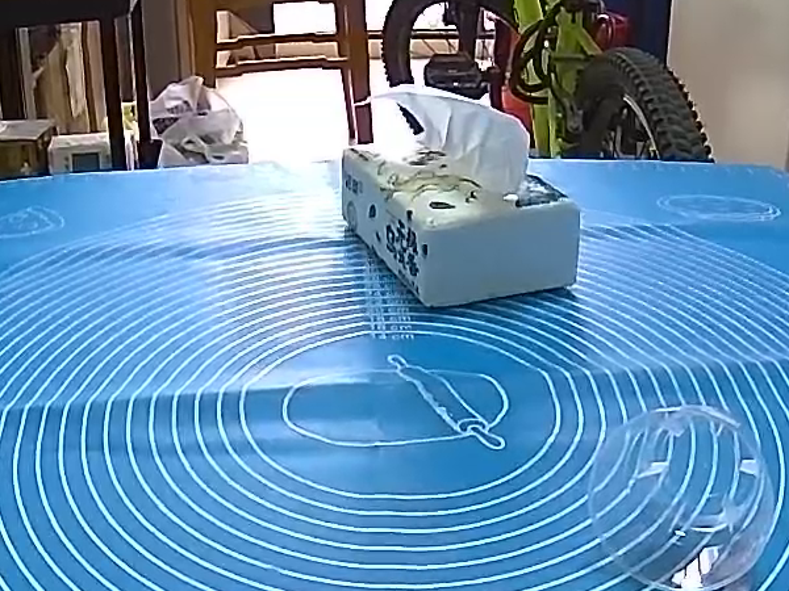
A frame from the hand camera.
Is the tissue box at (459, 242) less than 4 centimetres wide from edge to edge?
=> No.
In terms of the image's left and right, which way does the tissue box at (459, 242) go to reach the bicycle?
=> Right.
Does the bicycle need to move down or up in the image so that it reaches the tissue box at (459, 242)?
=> Down.
